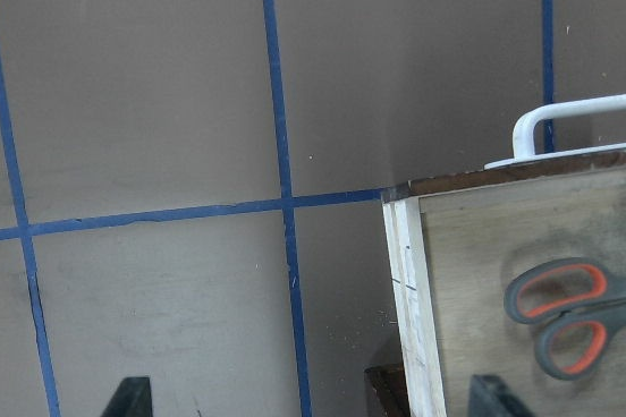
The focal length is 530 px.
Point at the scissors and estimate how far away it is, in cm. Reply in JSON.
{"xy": [584, 294], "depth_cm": 37.3}
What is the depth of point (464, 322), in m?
0.38
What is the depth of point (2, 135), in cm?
46.6
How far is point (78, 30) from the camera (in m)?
0.45
